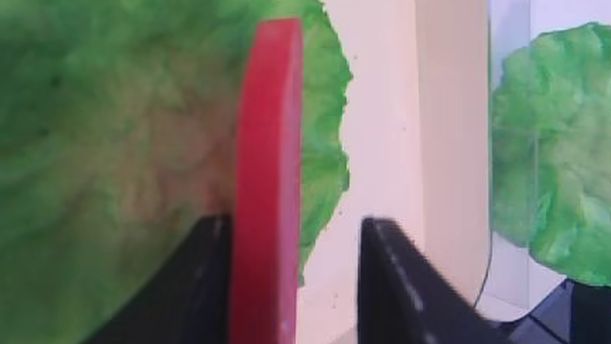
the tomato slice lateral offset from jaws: left 5 millimetres
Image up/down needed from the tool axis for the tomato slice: up
